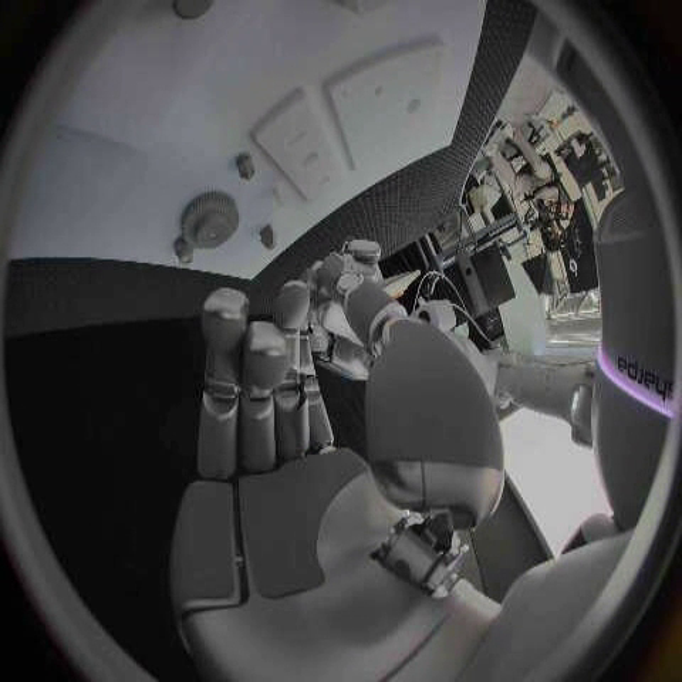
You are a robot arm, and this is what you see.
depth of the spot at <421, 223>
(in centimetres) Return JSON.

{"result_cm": 48.2}

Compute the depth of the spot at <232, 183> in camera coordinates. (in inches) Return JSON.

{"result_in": 5.7}

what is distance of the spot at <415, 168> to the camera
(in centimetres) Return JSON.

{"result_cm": 24.2}

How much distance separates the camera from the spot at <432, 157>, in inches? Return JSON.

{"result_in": 8.8}

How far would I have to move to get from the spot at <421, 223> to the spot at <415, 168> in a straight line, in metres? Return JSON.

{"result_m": 0.274}

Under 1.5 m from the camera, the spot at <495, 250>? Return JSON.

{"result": true}

